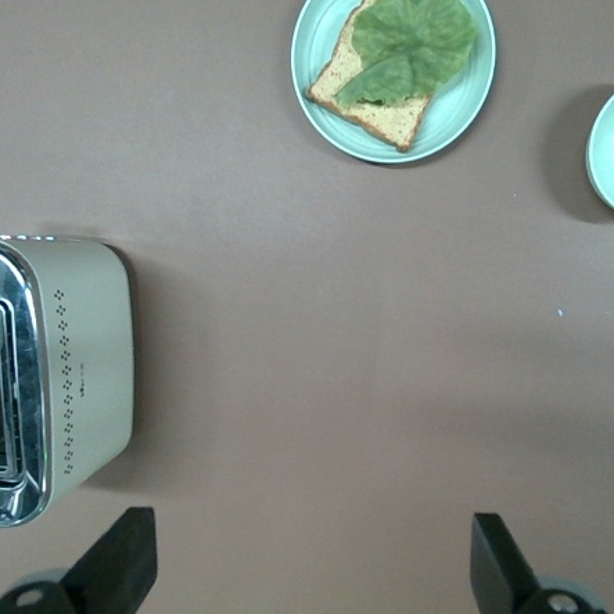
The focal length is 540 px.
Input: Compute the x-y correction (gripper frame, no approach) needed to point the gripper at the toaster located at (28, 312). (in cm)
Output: Left: 24.8 centimeters / up: 6.0 centimeters.
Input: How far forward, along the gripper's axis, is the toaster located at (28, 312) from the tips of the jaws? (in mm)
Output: 272 millimeters.
